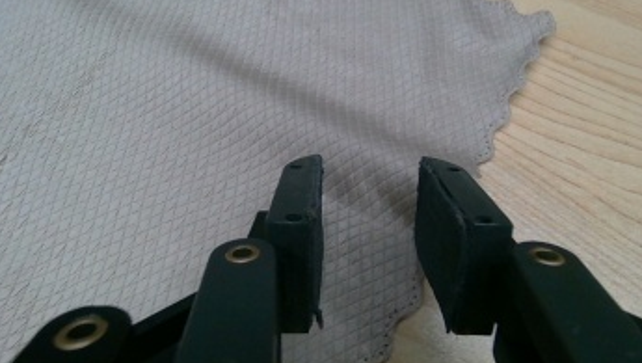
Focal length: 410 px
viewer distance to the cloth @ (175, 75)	136 millimeters
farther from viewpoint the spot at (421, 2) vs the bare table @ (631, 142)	the spot at (421, 2)
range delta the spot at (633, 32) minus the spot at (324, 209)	26 millimeters
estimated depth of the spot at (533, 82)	131 millimeters
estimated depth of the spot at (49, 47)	143 millimeters
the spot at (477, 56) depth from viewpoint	137 millimeters
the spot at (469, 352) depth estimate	97 millimeters
